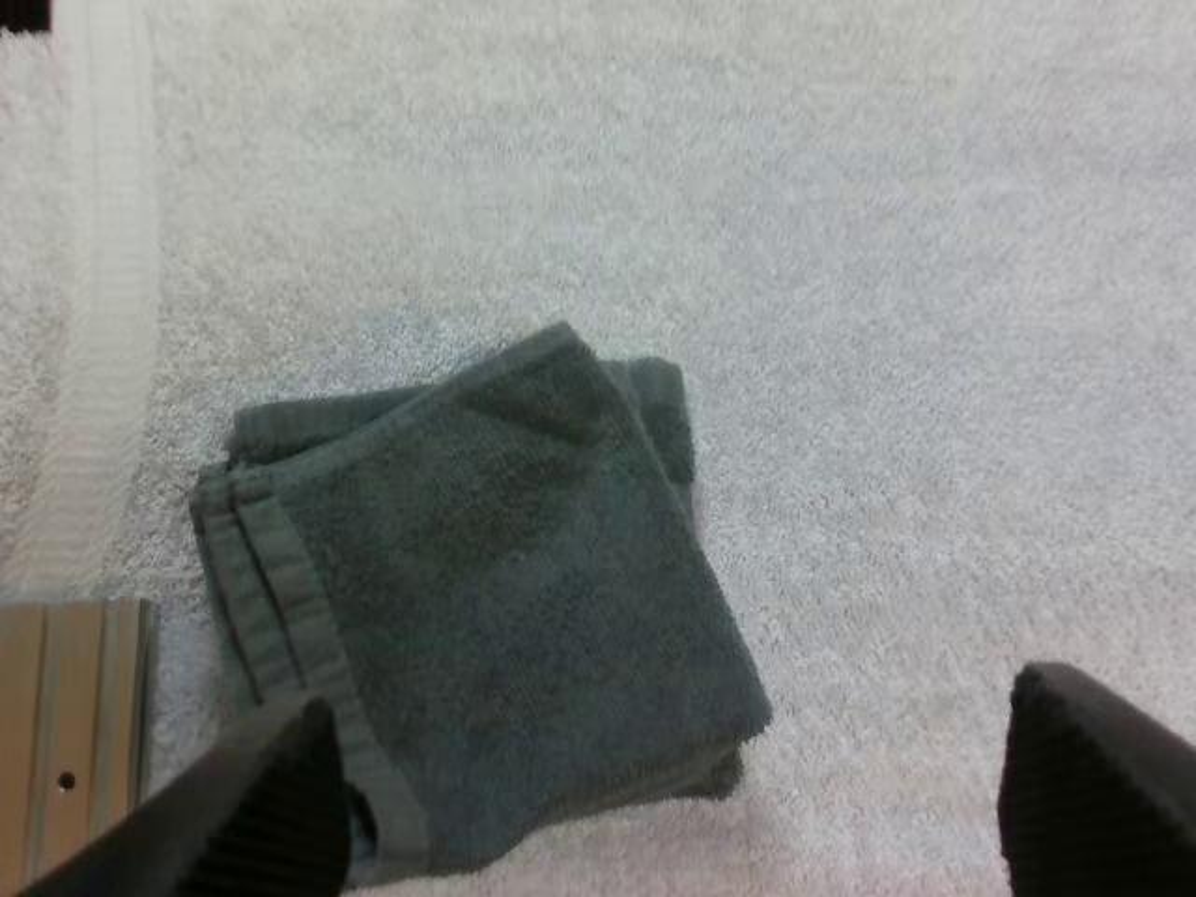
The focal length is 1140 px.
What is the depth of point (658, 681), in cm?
33.9
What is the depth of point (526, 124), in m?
0.457
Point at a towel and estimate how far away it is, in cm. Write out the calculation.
Location: (484, 598)
Edge pixels: (243, 671), (699, 546)
Span in the image = √((699 − 243)² + (671 − 546)²) = 473 px
Physical span ≈ 14.4 cm
Depth = focal length × physical span / span in the image = 1140 × 14.4 / 473 = 34.7 cm
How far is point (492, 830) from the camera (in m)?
0.314
